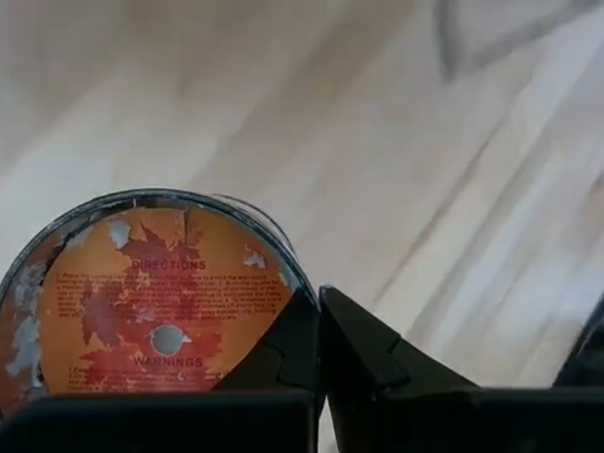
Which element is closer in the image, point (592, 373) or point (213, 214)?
point (213, 214)

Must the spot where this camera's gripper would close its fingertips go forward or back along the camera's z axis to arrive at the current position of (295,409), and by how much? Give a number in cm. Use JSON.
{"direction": "back", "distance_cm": 7.5}

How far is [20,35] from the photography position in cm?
26.4

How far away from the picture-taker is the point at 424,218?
1.272ft

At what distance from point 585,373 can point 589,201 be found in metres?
0.186

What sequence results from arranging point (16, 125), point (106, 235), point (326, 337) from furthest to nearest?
1. point (16, 125)
2. point (106, 235)
3. point (326, 337)

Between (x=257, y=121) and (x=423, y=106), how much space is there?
0.533ft

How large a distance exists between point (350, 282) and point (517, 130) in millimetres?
243

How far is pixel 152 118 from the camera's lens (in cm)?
29.7

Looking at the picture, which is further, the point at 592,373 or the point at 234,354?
the point at 592,373

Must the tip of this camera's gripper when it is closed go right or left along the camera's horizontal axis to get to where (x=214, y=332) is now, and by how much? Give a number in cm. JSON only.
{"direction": "left", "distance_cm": 2.8}

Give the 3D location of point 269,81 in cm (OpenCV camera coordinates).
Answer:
(-2.7, -11.8, 33.2)

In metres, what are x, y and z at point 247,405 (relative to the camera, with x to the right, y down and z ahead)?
(-0.005, 0.016, 0.035)

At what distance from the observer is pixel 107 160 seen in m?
0.285

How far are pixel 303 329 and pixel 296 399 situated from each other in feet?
0.143

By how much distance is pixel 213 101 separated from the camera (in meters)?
0.314

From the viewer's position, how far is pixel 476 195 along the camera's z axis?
41.0 cm

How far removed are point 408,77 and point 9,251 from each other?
354 millimetres

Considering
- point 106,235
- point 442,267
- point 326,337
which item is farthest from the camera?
point 442,267

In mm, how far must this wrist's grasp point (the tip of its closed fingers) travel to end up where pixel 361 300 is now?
261

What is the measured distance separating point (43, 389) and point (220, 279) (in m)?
0.060

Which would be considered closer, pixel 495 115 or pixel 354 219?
pixel 354 219

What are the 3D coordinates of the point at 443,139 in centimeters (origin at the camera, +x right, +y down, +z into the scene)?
(13.3, -8.3, 39.6)

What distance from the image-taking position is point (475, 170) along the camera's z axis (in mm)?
410

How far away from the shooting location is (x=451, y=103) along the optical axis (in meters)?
0.399

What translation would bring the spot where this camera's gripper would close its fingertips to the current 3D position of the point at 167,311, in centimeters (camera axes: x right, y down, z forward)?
(-4.1, 0.4, 0.5)

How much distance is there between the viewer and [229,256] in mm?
116
